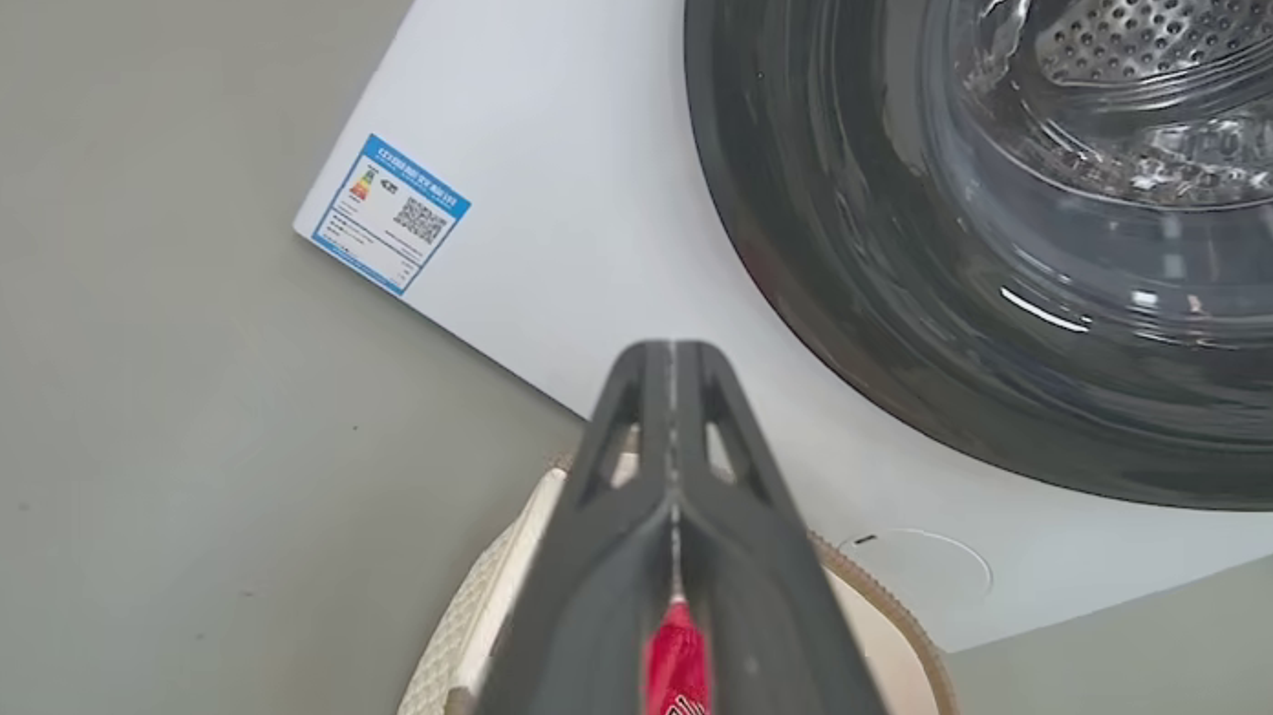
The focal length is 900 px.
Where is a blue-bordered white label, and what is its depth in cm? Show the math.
Position in the image: (392, 213)
Opposite edges: (343, 187), (434, 251)
Size in the image = sqrt((434 - 343)^2 + (251 - 187)^2) = 111 px
True size: about 6.6 cm
Depth = focal length * true size / size in the image = 900 * 6.6 / 111 = 53.5 cm
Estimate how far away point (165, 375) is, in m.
0.517
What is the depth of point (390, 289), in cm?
57.7
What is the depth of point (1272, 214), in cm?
44.4
